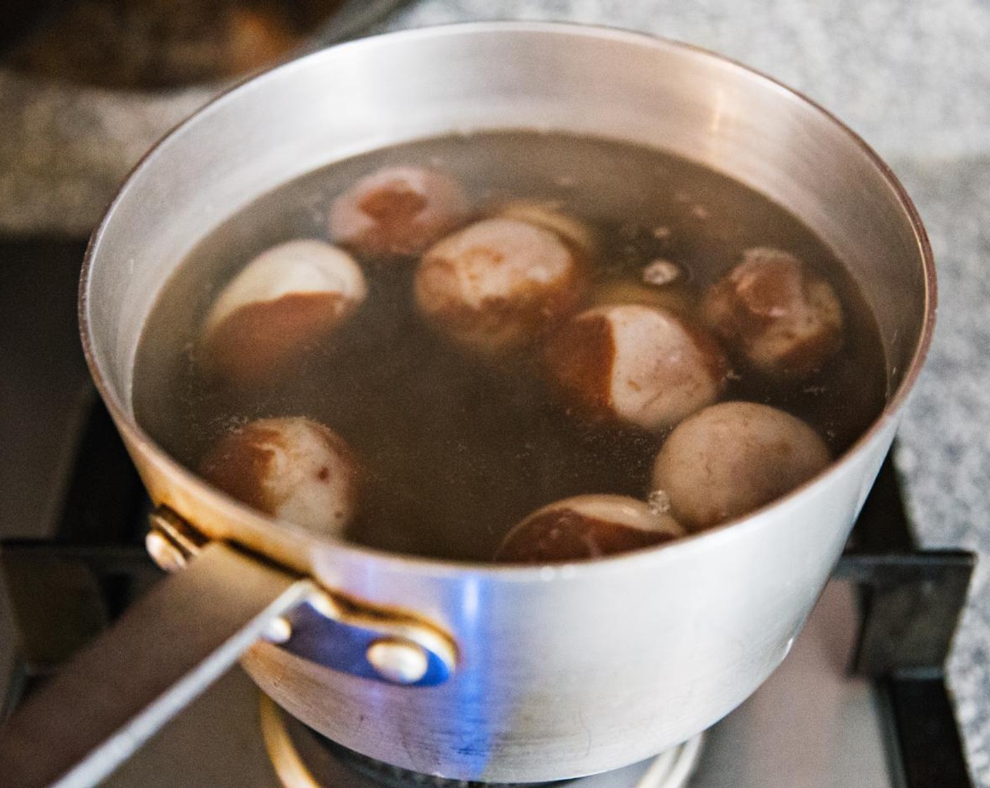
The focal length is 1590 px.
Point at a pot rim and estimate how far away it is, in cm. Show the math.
Position in the image: (518, 568)
Edge pixels: (84, 348), (934, 300)
Apparent size = √((934 - 84)² + (348 - 300)²) = 851 px
Physical size ≈ 19.8 cm
Distance = focal length × physical size / apparent size = 1590 × 19.8 / 851 = 37.0 cm
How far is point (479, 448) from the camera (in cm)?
45.7
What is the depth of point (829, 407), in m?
0.459
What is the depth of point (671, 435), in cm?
45.5
